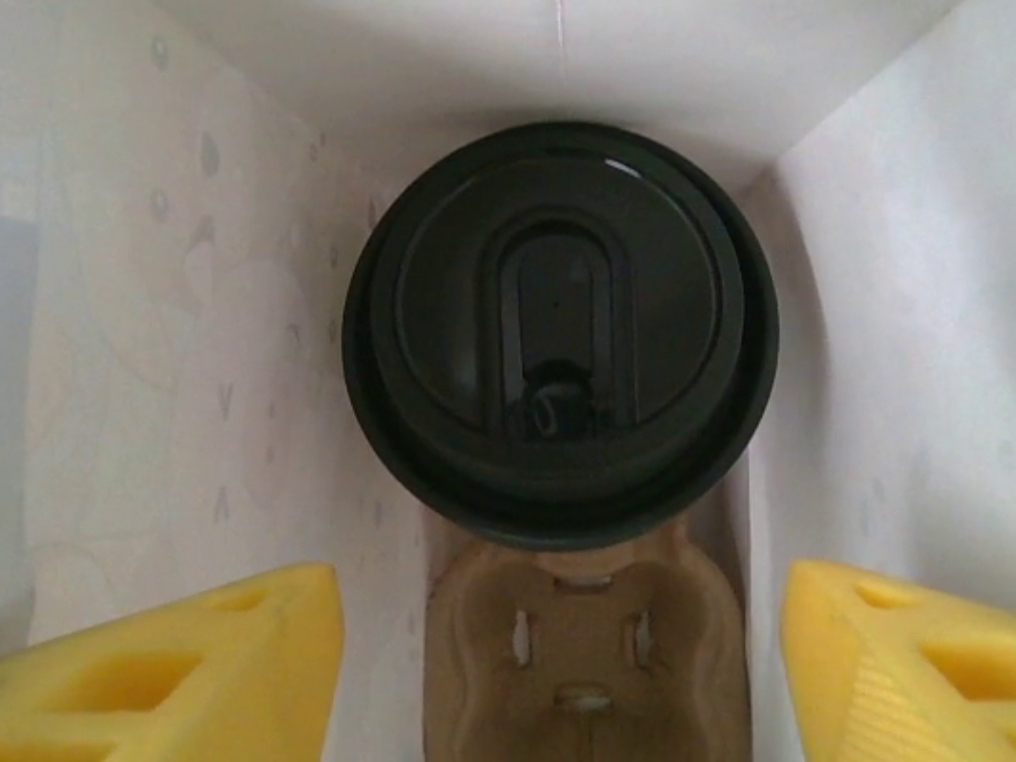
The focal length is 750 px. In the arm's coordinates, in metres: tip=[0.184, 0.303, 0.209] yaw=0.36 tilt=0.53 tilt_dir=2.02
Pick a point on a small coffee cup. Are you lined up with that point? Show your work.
Small coffee cup: pixel (557, 326)
Where the gripper would land: (571, 525)
Error right in the picture ≈ -0.002 m
Error up in the picture ≈ 0.036 m
Picture right, in the arm's axes = (cos(yaw), sin(yaw)) = (cos(0.36), sin(0.36)) = (0.936, 0.352)
Picture up, in the arm's axes = (-sin(yaw), cos(yaw)) = (-0.352, 0.936)
Move = error right · picture right + error up · picture up = -0.002 · (0.936, 0.352) + 0.036 · (-0.352, 0.936) = (-0.015, 0.033) m
New position = tip + move = (0.184, 0.303) + (-0.015, 0.033) = (0.169, 0.336) m
Distance to move = √((-0.015)² + 0.033²) = 0.036 m
Lined up (within 0.02 m)? 0.036 ≥ 0.02, so no
